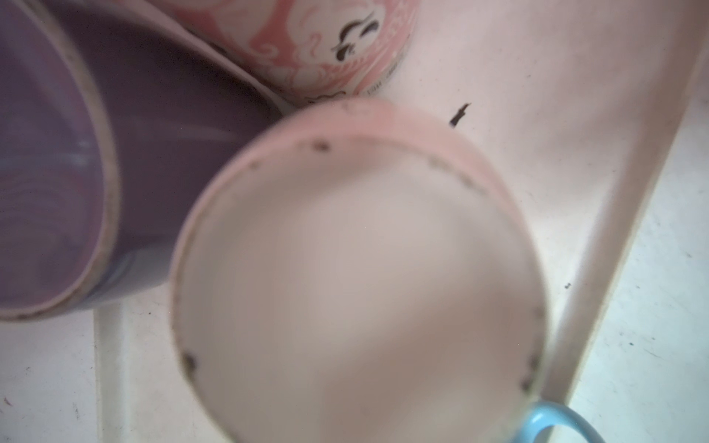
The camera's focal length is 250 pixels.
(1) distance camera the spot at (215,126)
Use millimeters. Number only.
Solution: 72
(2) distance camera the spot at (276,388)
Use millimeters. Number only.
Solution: 62
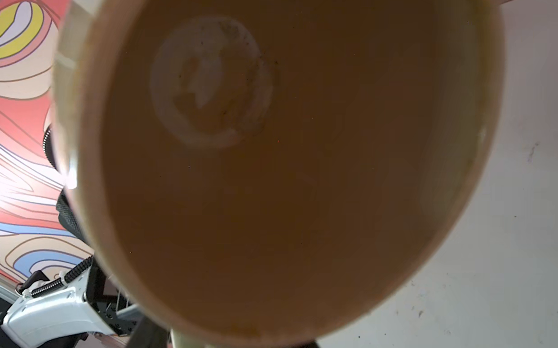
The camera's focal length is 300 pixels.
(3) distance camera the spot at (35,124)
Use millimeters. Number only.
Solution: 612
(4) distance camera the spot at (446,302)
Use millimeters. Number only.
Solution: 384
